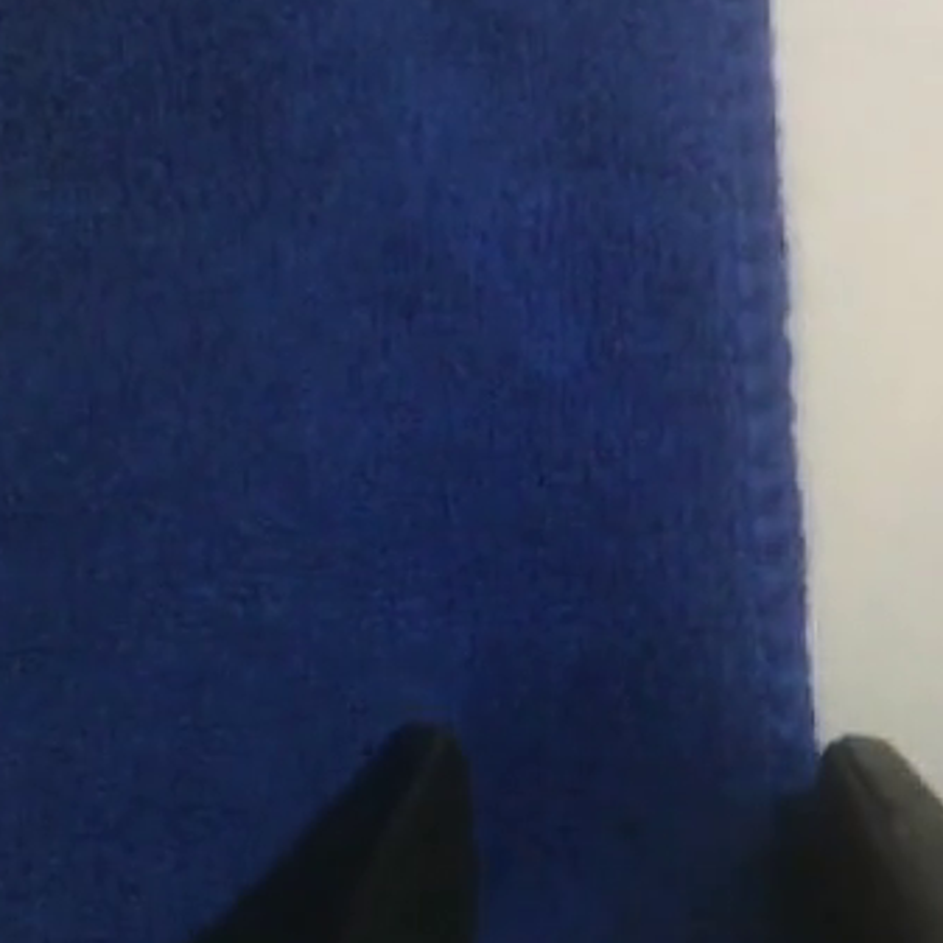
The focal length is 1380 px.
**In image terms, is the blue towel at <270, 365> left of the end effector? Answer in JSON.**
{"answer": true}

